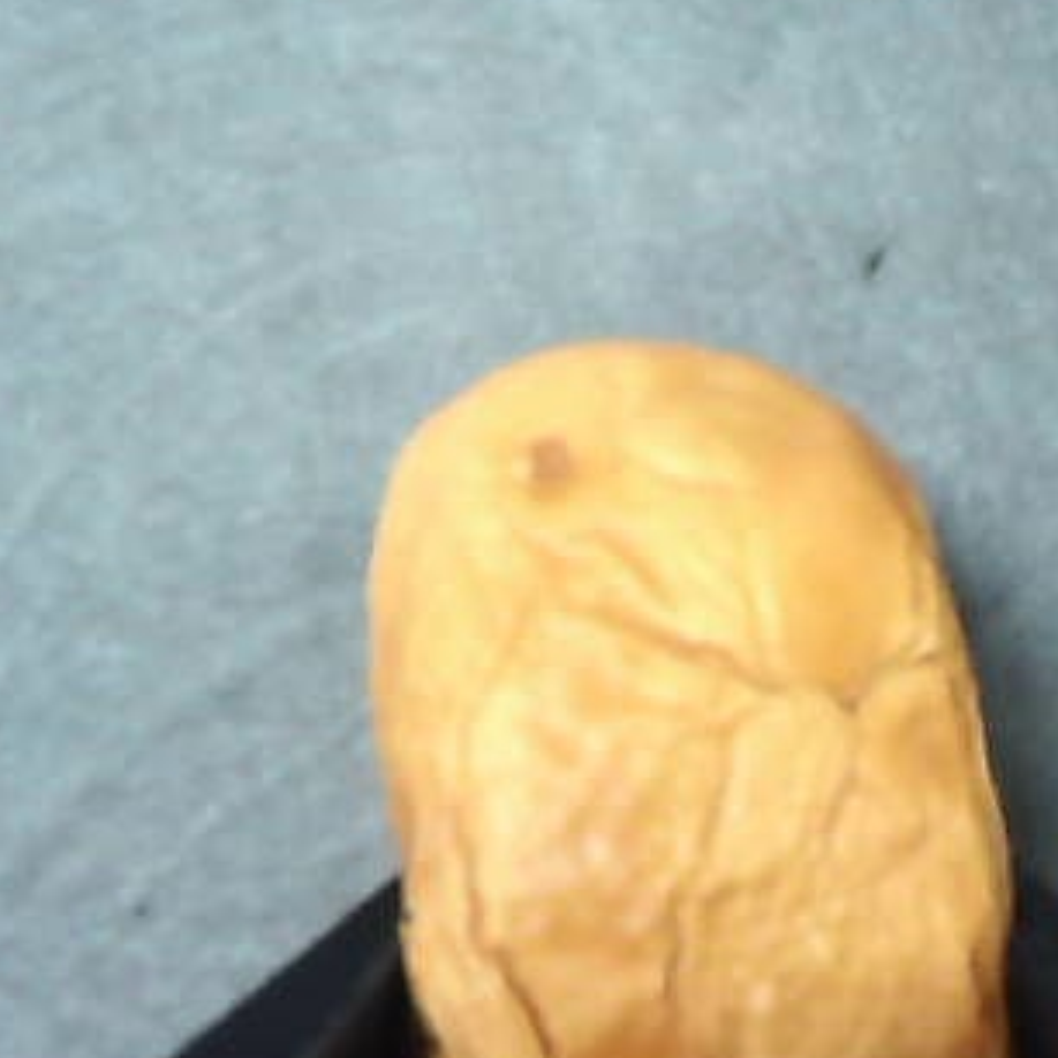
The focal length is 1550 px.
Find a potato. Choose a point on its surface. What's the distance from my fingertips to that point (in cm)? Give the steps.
Where the fingertips would meet: pixel (718, 925), depth ≈ 12.3 cm
Potato: pixel (658, 627), depth ≈ 10.4 cm
Ahead = object depth - fingertip depth = 10.4 - 12.3 = -1.9 cm
Right of the fingertips ≈ -0.4 cm
Down from the fingertips ≈ -2.5 cm
Straight-line distance = √(ahead² + right² + down²) = √((-1.9)² + (-0.4)² + (-2.5)²) = 3.2 cm
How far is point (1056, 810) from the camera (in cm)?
15.3
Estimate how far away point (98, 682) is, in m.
0.15
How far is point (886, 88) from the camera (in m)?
0.17
